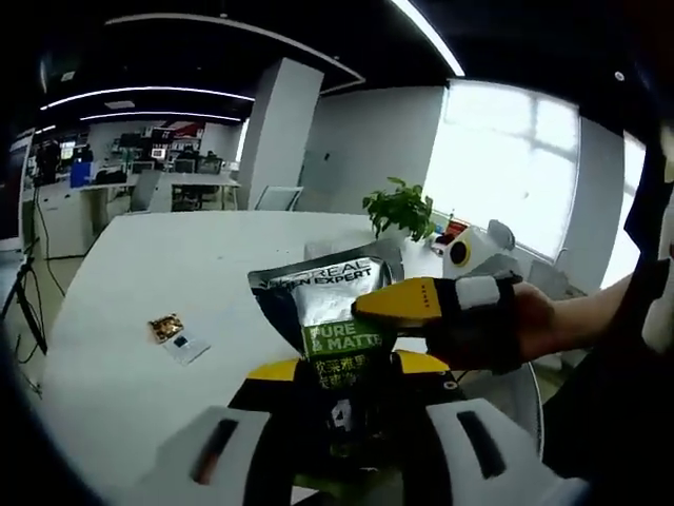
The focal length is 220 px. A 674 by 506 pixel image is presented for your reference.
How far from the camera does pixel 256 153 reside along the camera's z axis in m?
2.54

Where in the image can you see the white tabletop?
[138,274]

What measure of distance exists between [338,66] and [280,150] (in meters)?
1.63

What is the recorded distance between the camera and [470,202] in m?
2.16

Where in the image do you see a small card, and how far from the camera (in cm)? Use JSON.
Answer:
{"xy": [166, 328], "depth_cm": 28.8}

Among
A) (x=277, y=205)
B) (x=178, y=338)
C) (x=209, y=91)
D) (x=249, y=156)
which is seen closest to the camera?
(x=178, y=338)

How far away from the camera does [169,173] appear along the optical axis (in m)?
2.35

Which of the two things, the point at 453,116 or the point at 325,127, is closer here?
the point at 453,116

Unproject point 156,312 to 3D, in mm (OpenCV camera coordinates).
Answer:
(-363, 118, 309)

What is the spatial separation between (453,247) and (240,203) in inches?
125.98

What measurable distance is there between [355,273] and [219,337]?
12.36 inches

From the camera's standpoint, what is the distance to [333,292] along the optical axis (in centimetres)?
13.6

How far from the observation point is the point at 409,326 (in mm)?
120

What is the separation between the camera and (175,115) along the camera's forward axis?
3781mm

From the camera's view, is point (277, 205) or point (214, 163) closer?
point (277, 205)

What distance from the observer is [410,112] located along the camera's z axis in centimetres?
245.7

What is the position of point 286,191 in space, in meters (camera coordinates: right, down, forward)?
(-0.374, -0.409, 1.434)

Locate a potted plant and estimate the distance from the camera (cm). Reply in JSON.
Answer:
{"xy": [400, 209], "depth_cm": 103.8}

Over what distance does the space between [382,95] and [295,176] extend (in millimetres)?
1828

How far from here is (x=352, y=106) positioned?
3072 millimetres
